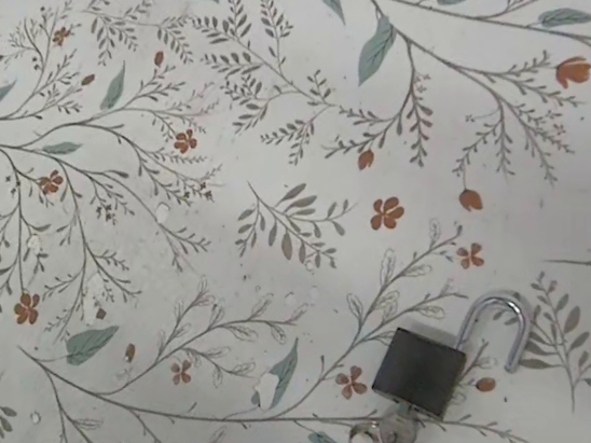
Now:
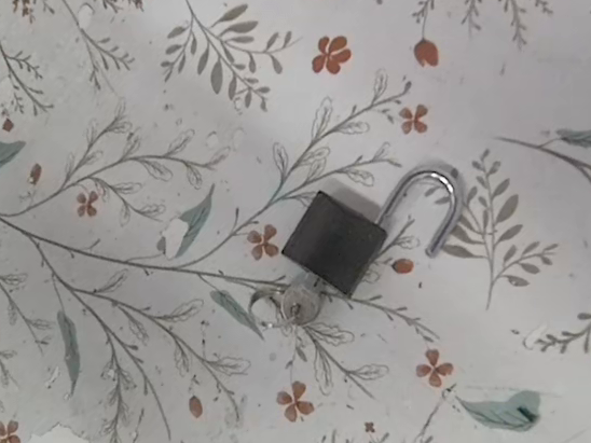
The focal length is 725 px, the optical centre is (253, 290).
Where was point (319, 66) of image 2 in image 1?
[377, 224]
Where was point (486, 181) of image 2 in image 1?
[548, 299]
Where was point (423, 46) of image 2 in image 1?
[466, 195]
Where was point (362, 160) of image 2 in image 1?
[430, 297]
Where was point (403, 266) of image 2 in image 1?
[486, 385]
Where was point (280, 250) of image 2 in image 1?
[369, 386]
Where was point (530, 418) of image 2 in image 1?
out of view
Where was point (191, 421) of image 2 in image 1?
out of view
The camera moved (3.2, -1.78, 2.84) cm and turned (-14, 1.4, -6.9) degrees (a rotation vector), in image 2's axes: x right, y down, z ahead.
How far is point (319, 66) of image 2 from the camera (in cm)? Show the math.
Same point in image 1: (377, 224)
Lens distortion: small, but non-square pixels can throw off triangulation
Estimated depth ≈ 30.5 cm
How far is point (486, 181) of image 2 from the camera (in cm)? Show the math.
Same point in image 1: (548, 299)
Lens distortion: small, but non-square pixels can throw off triangulation
Estimated depth ≈ 27.6 cm
